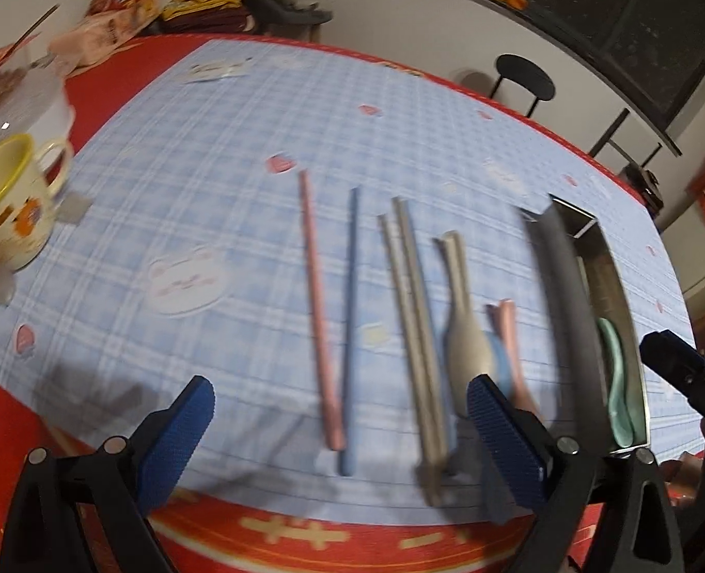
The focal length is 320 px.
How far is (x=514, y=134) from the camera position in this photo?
438 millimetres

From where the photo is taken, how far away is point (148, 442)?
0.204 ft

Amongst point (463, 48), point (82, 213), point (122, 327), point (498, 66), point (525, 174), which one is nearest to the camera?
point (122, 327)

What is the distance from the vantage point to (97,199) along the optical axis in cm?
21.0

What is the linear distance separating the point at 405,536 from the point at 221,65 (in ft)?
1.82

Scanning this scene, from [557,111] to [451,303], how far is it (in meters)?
1.42

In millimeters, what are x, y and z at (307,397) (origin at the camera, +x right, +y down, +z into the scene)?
(-27, 67, 184)

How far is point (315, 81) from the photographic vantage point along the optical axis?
0.37 m

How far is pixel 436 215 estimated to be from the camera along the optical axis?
0.28 meters

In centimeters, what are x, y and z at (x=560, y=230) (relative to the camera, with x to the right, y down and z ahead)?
(21.8, -5.9, 27.9)

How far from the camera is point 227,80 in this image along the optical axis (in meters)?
0.33

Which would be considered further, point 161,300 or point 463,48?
point 463,48

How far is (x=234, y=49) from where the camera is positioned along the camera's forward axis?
0.39m

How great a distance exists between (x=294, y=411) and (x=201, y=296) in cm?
9.7

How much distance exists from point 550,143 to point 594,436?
0.52 meters

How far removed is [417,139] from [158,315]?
326 millimetres

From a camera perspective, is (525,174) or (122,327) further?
(525,174)

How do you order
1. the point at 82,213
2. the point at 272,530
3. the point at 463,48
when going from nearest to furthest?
the point at 272,530, the point at 82,213, the point at 463,48

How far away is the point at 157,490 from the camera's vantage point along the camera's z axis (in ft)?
0.19

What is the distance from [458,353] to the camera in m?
0.21

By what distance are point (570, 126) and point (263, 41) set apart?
1.39 metres

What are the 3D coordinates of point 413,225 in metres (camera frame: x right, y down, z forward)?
(0.054, -0.054, 0.271)

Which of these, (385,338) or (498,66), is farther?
(498,66)
